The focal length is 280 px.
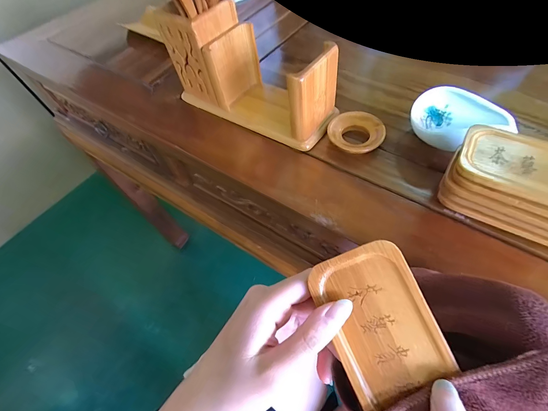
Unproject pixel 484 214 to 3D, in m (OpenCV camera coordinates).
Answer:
(0.167, 0.007, 0.213)

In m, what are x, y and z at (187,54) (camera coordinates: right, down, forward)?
(-0.094, -0.165, 0.310)

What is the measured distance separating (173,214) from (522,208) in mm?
1049

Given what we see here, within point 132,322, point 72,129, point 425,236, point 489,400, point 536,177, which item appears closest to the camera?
point 489,400

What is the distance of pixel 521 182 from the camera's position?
0.188 meters

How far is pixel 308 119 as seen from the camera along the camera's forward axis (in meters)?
0.280

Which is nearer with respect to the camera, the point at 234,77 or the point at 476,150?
the point at 476,150

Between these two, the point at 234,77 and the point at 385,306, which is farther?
the point at 234,77

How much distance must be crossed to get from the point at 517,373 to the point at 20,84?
139.8 cm

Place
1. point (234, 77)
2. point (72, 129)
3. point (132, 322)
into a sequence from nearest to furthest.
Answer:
point (234, 77) → point (72, 129) → point (132, 322)

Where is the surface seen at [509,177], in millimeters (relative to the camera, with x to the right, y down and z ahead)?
(168, -20, 191)

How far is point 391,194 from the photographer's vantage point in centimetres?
25.8

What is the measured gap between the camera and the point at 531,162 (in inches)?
7.70

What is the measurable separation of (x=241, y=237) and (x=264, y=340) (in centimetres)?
28.9

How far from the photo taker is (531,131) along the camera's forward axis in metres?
0.278

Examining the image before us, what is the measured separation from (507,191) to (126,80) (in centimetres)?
47.4

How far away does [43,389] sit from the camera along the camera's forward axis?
1.205m

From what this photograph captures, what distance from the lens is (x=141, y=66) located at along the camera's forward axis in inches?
17.21

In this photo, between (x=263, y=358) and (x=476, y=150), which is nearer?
(x=263, y=358)

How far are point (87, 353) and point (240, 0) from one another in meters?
1.489

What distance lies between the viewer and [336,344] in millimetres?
169

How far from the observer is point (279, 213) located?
1.120ft

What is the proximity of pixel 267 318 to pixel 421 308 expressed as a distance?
0.288 ft
